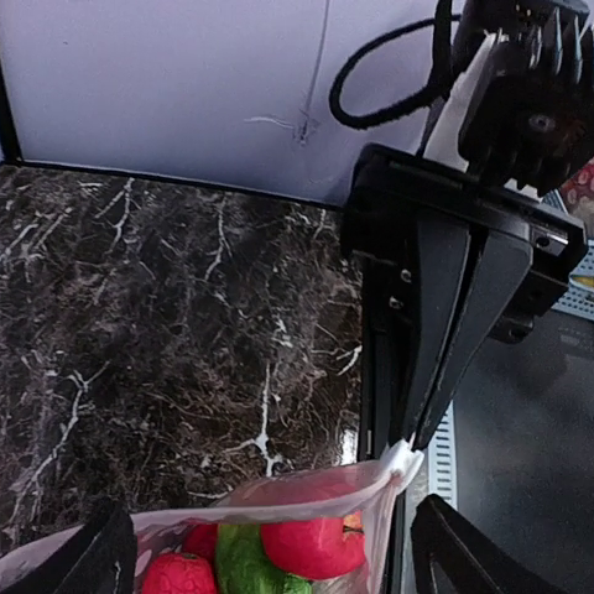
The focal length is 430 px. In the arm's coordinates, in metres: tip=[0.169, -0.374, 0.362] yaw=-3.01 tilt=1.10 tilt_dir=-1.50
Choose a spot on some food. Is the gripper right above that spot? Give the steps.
Food: at (244, 569)
Going straight down, the gripper lands at: (233, 567)
Offset right in the image ≈ 0.008 m
Offset up in the image ≈ -0.001 m
Image right, in the arm's axes = (cos(yaw), sin(yaw)) = (cos(-3.01), sin(-3.01)) = (-0.991, -0.131)
Image up, in the arm's axes = (-sin(yaw), cos(yaw)) = (0.131, -0.991)
Move = offset right × image right + offset up × image up = 0.008 × (-0.991, -0.131) + (-0.001) × (0.131, -0.991) = (-0.008, 0.000) m
Target = tip + move = (0.169, -0.374) + (-0.008, 0.000) = (0.161, -0.374) m
Length of the move = √((-0.008)² + 0.000²) = 0.008 m
Lined up (within 0.02 m)? 0.008 < 0.02, so yes
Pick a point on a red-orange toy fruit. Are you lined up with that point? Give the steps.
Red-orange toy fruit: at (175, 572)
Going straight down, the gripper lands at: (233, 567)
Offset right in the image ≈ -0.044 m
Offset up in the image ≈ -0.006 m
Image right, in the arm's axes = (cos(yaw), sin(yaw)) = (cos(-3.01), sin(-3.01)) = (-0.991, -0.131)
Image up, in the arm's axes = (-sin(yaw), cos(yaw)) = (0.131, -0.991)
Move = offset right × image right + offset up × image up = -0.044 × (-0.991, -0.131) + (-0.006) × (0.131, -0.991) = (0.043, 0.012) m
Target = tip + move = (0.169, -0.374) + (0.043, 0.012) = (0.212, -0.362) m
Length of the move = √(0.043² + 0.012²) = 0.045 m
Lined up (within 0.02 m)? 0.045 ≥ 0.02, so no
